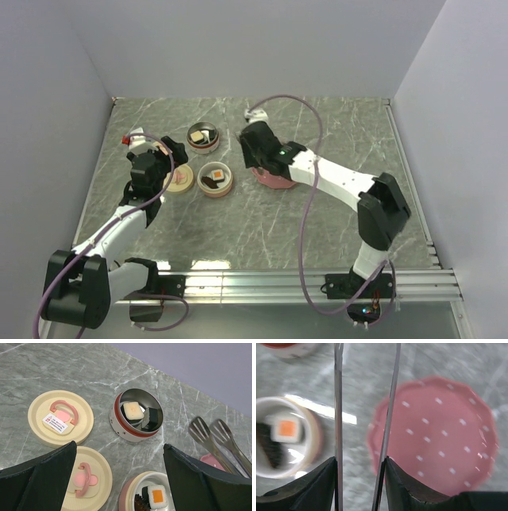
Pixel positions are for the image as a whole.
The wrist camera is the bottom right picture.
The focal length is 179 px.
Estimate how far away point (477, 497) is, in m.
0.033
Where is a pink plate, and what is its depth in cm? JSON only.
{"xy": [435, 431], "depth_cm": 27.9}
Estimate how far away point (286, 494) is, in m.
0.073
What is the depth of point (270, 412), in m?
0.268
